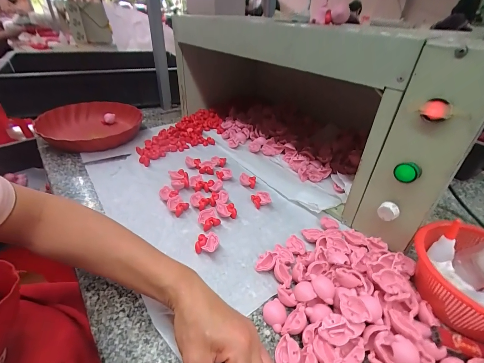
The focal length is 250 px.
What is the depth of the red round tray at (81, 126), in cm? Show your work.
Edge pixels: (34, 129), (142, 118)
Physical span ≈ 28.7 cm
Apparent span = √((142 − 34)² + (129 − 118)²) = 109 px
Depth = focal length × physical span ÷ apparent span = 250 × 28.7 ÷ 109 = 65.8 cm
